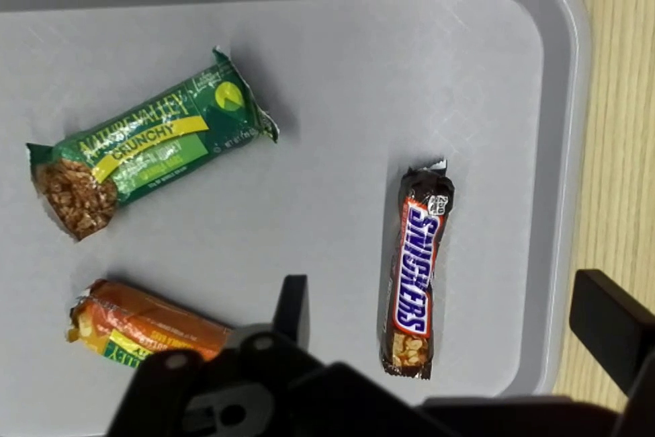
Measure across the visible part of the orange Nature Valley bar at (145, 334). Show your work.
True span ≈ 4.2 cm
Endpoints: (132, 366), (160, 299)
Span in pixels = √((160 - 132)² + (366 - 299)²) = 73 px
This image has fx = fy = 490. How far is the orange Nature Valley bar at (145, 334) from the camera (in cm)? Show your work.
Depth = focal length × true span / span in pixels = 490 × 4.2 / 73 = 28.2 cm
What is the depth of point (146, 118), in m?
0.247
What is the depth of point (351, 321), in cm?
32.1
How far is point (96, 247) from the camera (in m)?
0.294
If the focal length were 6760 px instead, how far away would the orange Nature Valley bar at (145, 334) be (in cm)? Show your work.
Depth = focal length × true span / span in pixels = 6760 × 4.2 / 73 = 388.9 cm
